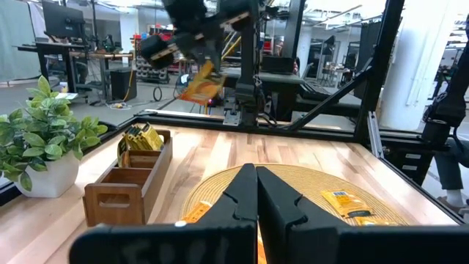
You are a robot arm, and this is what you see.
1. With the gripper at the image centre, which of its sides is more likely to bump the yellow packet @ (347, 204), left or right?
right
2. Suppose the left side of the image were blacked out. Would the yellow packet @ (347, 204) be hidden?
no
